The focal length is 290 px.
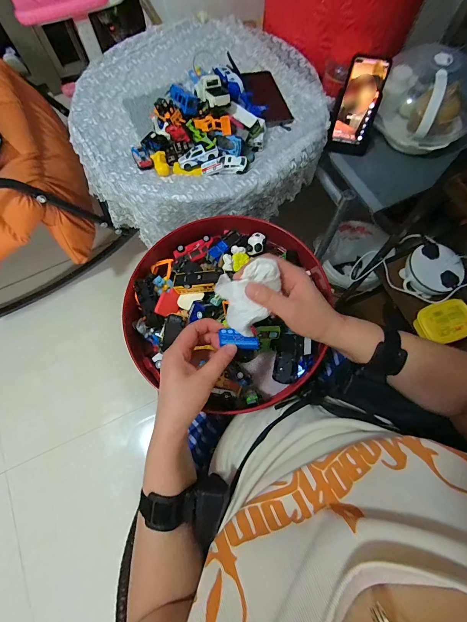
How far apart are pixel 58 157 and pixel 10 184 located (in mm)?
220

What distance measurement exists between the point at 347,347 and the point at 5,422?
4.244 feet

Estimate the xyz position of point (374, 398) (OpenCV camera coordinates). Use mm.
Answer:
(202, 124, 418)

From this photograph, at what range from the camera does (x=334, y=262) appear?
121.5cm

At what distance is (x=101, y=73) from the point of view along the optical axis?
2.336 feet

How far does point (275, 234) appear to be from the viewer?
1.660ft

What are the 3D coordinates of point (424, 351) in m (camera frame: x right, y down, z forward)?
(0.231, 0.049, 0.355)

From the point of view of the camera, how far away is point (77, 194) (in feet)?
2.982

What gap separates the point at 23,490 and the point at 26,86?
1.347 meters

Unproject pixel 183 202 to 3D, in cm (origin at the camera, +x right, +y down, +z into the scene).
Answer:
(-9.8, -21.3, 57.7)

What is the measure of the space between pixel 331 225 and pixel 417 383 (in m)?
0.539

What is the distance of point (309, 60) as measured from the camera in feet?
2.400

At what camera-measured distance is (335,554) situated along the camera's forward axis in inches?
8.18

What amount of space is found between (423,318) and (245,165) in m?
0.507

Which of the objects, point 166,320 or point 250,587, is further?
point 166,320

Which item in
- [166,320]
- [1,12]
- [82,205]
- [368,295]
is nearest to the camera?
[166,320]

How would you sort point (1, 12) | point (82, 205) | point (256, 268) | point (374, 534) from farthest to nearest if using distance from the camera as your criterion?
point (1, 12) → point (82, 205) → point (256, 268) → point (374, 534)

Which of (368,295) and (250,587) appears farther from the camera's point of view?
(368,295)

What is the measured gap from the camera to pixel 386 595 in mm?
190

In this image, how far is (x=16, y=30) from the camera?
126.9cm

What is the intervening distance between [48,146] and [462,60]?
1098 millimetres

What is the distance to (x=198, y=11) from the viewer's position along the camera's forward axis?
0.786m

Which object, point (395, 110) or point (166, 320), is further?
point (395, 110)
